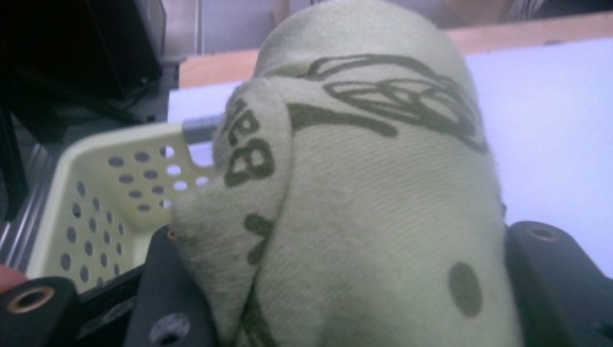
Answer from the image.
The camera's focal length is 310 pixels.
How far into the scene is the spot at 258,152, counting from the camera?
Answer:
6.2 centimetres or so.
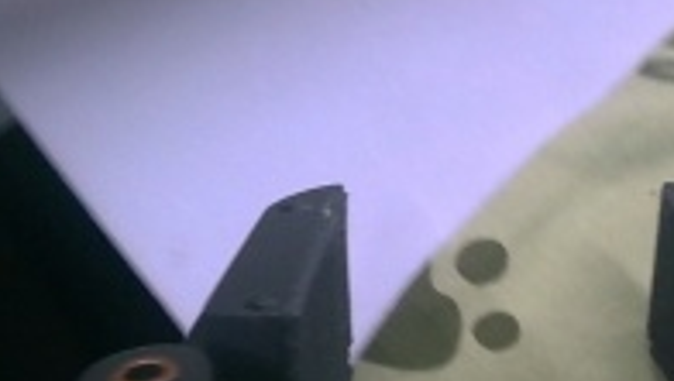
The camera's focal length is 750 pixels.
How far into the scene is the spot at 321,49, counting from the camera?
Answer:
19.2 centimetres or so.
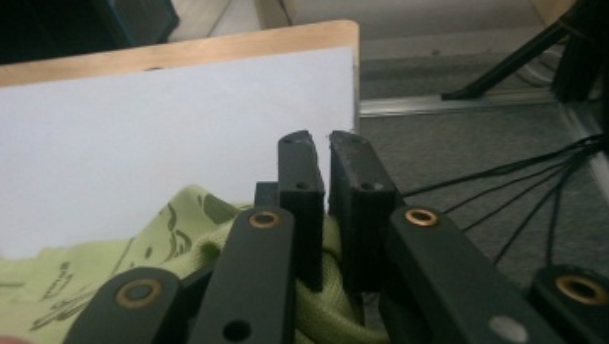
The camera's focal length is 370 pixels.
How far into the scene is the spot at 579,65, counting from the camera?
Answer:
114.3 centimetres or so.
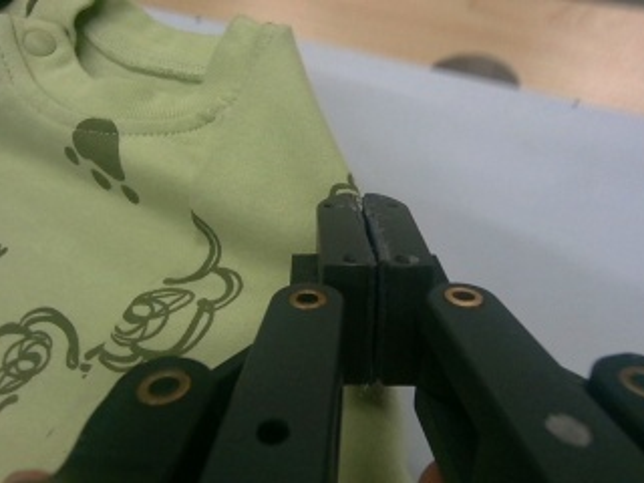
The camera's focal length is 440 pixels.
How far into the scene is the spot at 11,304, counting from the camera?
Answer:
14.6 centimetres or so.
